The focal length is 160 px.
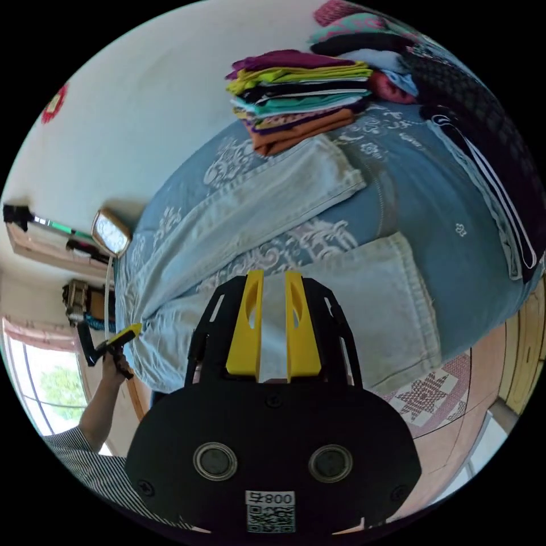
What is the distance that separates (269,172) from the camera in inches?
19.23

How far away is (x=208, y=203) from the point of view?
61.4 centimetres

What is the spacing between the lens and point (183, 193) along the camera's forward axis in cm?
77.0

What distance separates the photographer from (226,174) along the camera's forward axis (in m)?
0.614

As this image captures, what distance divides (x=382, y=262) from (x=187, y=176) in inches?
43.99

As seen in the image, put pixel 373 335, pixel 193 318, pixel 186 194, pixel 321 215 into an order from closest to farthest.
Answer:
pixel 373 335
pixel 321 215
pixel 193 318
pixel 186 194

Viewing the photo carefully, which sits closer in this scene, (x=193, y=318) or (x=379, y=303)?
(x=379, y=303)

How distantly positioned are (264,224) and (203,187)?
0.488m

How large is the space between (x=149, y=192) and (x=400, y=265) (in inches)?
67.57

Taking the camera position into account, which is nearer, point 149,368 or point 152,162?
point 149,368

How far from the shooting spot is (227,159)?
25.29 inches

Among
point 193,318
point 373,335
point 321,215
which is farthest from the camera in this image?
point 193,318

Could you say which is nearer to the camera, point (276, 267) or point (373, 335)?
point (373, 335)

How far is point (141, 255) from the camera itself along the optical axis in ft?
3.054

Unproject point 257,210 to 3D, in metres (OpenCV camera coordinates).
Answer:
(-0.056, -0.208, 0.476)

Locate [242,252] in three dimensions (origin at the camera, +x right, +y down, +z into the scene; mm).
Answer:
(-99, -72, 467)

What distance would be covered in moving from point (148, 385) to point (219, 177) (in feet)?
3.800

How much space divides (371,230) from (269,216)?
280mm

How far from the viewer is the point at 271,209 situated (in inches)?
17.84

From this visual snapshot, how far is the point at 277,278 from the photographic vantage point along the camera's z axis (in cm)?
40.2

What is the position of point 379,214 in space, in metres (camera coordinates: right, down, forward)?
(0.246, -0.147, 0.314)

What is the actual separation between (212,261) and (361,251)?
0.446 meters

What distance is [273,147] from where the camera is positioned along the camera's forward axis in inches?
18.53
